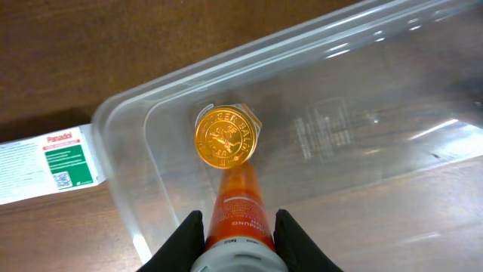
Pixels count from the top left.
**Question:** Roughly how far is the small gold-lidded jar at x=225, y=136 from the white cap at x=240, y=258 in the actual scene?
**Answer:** approx 97 millimetres

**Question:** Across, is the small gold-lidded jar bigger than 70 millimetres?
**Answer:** no

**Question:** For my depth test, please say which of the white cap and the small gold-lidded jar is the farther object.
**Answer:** The small gold-lidded jar is the more distant one.

